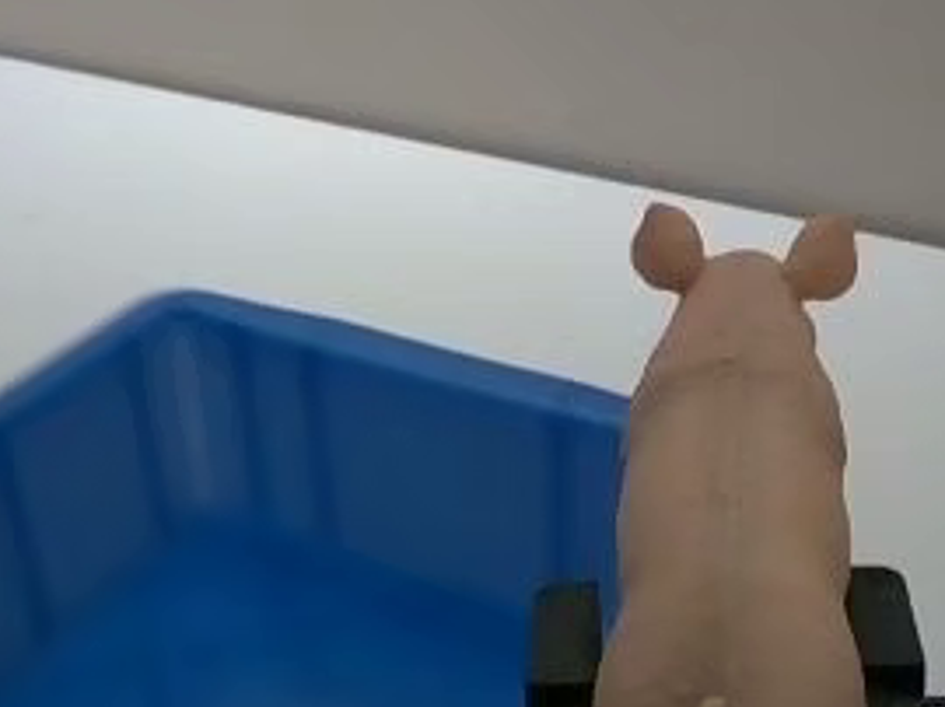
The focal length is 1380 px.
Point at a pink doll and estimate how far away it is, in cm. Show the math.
Pixel: (736, 484)
Edges: (621, 553), (848, 553)
Size in pixels = 848 - 621 = 227 px
Real size ≈ 2.5 cm
Distance = focal length * real size / size in pixels = 1380 * 2.5 / 227 = 15.2 cm
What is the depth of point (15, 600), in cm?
34.0
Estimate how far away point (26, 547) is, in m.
0.34
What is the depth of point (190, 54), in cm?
67.5
